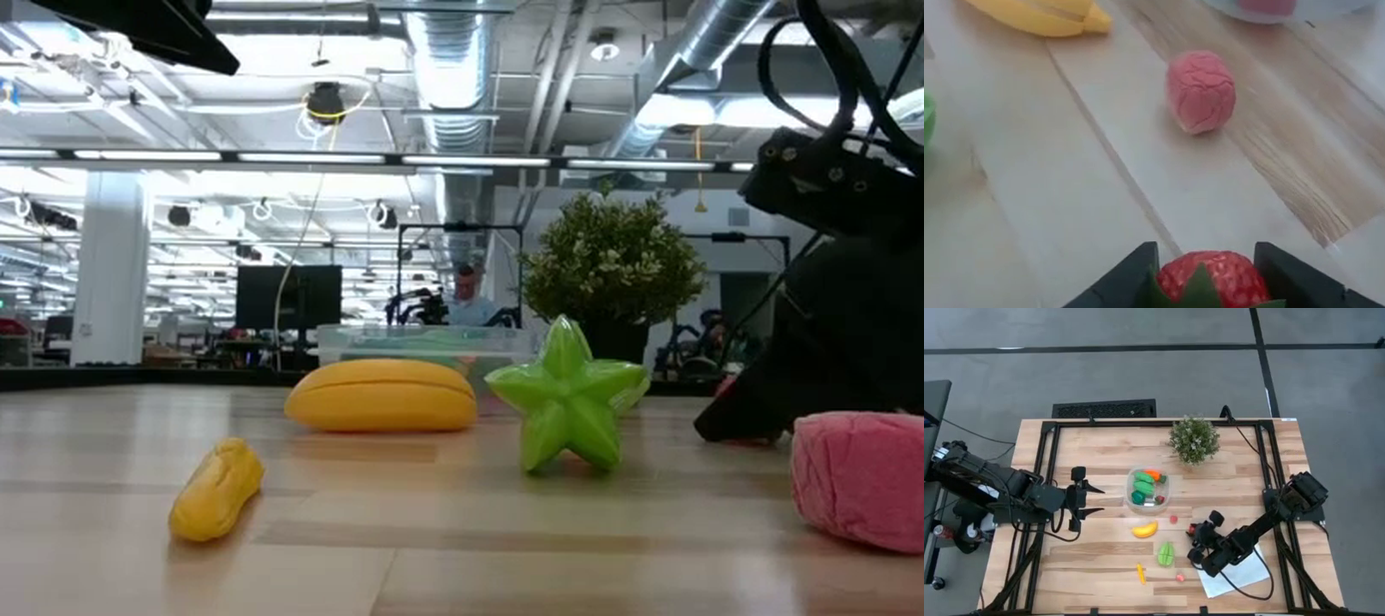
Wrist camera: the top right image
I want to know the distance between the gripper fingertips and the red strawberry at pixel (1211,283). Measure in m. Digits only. 0.029
